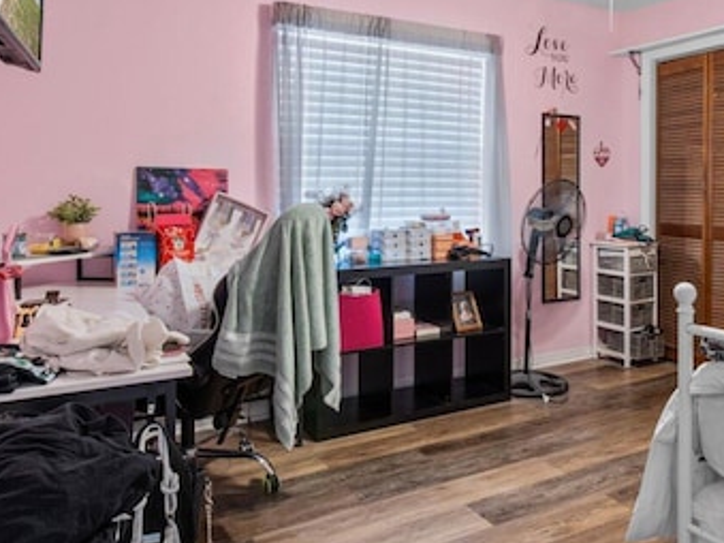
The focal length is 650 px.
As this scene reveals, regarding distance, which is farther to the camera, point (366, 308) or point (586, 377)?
point (586, 377)

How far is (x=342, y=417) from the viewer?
10.9 ft

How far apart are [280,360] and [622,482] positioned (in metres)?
1.45

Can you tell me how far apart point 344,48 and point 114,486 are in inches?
113

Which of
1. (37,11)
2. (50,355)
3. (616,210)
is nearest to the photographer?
(50,355)

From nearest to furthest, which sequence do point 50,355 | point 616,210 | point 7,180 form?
point 50,355 → point 7,180 → point 616,210

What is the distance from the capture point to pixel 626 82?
4375 millimetres

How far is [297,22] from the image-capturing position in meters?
3.27

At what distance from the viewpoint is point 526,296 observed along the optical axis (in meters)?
4.07

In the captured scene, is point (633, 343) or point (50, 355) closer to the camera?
point (50, 355)

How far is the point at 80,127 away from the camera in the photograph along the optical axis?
299 cm

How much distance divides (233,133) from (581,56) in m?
2.49

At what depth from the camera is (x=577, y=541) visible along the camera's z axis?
218 centimetres

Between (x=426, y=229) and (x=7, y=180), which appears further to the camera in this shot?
(x=426, y=229)

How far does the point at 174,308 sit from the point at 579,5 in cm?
337

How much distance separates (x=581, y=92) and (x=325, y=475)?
303cm

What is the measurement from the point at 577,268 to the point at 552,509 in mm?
2250

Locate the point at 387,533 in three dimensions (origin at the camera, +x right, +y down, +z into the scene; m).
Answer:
(0.10, 0.89, 2.32)

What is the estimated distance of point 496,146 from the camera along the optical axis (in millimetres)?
3850

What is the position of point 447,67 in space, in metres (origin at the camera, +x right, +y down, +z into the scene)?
(0.52, -1.23, 3.77)

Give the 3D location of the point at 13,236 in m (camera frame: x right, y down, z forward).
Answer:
(-1.36, -0.15, 2.73)

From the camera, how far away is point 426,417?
3.44 metres

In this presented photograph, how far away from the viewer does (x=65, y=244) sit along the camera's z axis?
2.83 m
